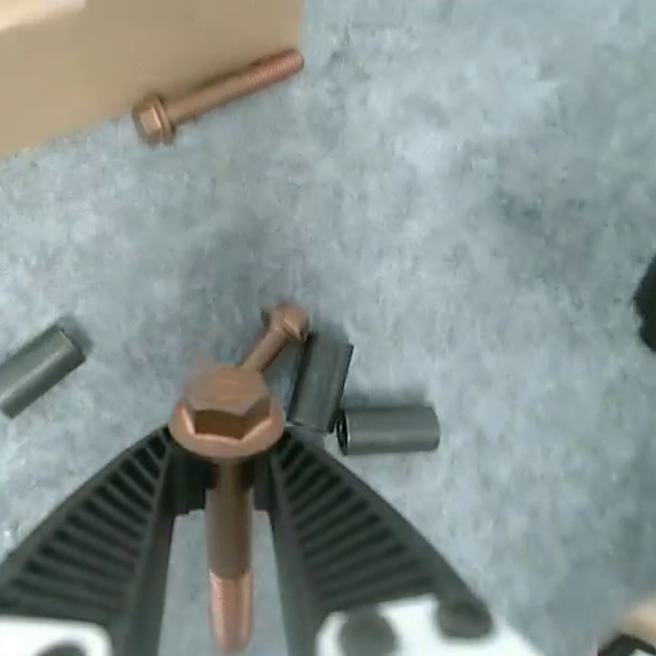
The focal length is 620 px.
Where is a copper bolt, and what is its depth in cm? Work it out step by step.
Pixel: (156, 115)
Edge pixels: (138, 131), (278, 53)
Size in the image = sqrt((278 - 138)^2 + (131 - 53)^2) = 160 px
Real size ≈ 6.8 cm
Depth = focal length * real size / size in the image = 620 * 6.8 / 160 = 26.4 cm
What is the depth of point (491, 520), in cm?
23.4
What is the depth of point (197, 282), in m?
0.244
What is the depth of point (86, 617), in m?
0.077
